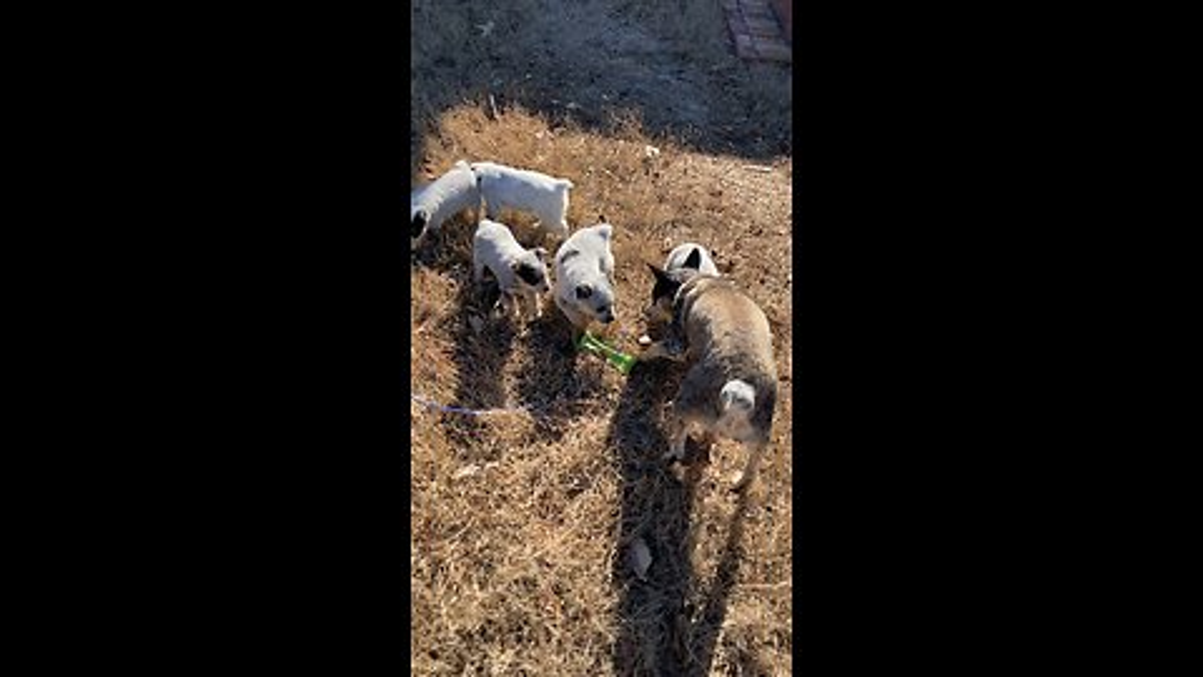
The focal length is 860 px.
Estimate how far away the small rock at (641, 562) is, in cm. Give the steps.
Endpoints: (640, 538), (644, 580)
True size ≈ 14.7 cm
Size in the image = √((644 − 640)² + (580 − 538)²) = 42 px
Distance from the camera = focal length × true size ÷ size in the image = 860 × 14.7 ÷ 42 = 301.0 cm
